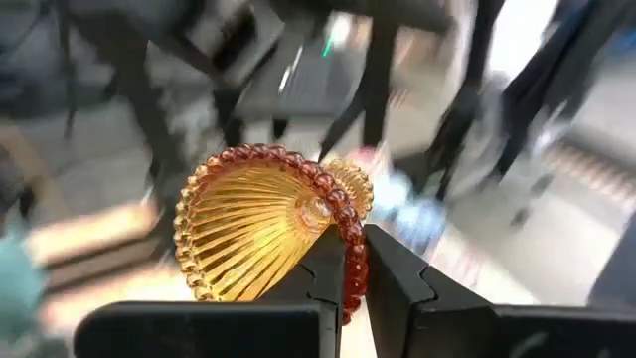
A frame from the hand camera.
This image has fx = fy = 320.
Q: Tell me if pixel (584, 84) is nearer to the camera than 57 centimetres.
a) Yes
b) No
A: b
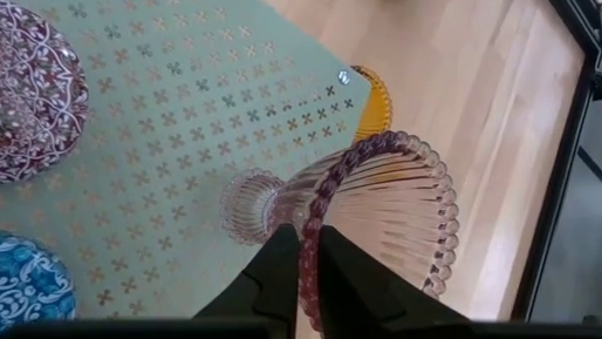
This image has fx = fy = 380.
Q: Tell me if pixel (526, 103) is nearer to the camera than 40 centimetres.
a) No
b) Yes
A: a
